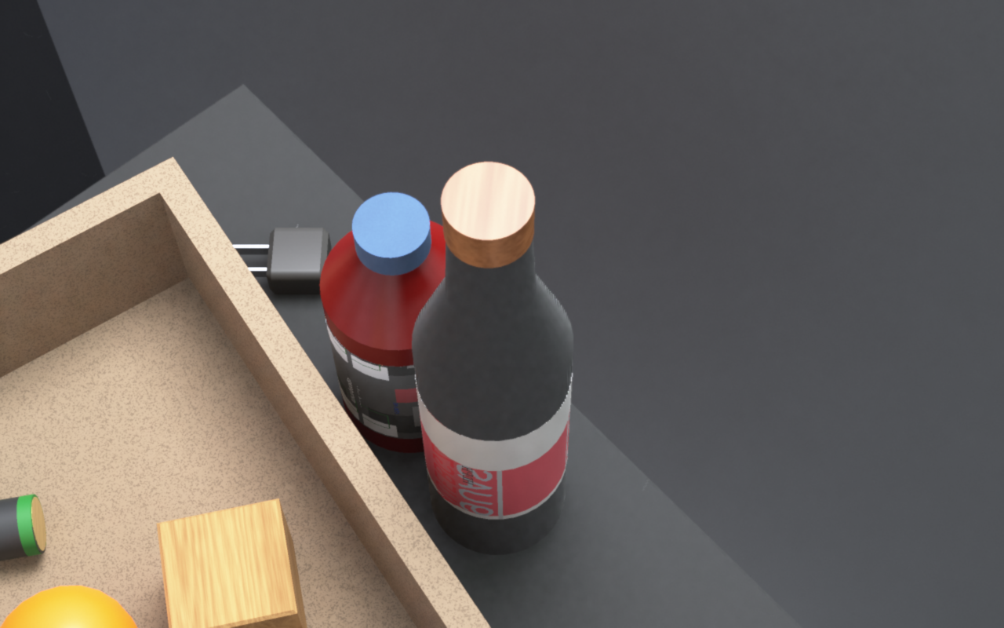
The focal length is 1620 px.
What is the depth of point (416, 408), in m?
0.691
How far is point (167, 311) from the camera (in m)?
0.764
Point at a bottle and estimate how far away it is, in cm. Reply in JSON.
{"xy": [382, 314], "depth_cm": 63.9}
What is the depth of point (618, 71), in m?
1.782
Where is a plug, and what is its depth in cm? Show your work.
Pixel: (292, 259)
Edge pixels: (282, 228), (282, 293)
Size in the image = 293 - 228 = 65 px
Real size ~ 3.1 cm
Distance = focal length * real size / size in the image = 1620 * 3.1 / 65 = 77.3 cm
